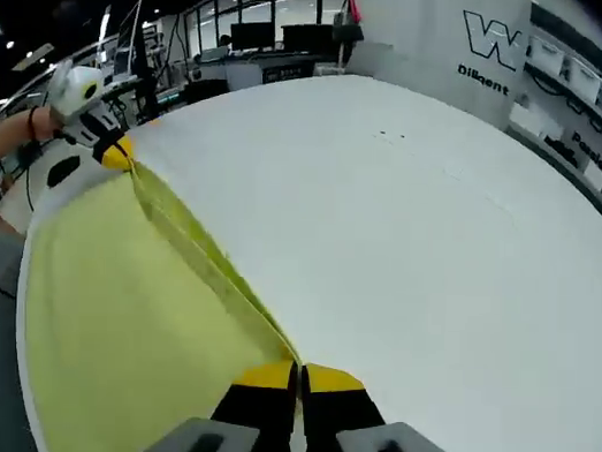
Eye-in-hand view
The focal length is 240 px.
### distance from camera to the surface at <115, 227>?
20.2 cm.

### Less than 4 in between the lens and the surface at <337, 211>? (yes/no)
No.

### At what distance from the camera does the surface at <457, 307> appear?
14.9 cm.

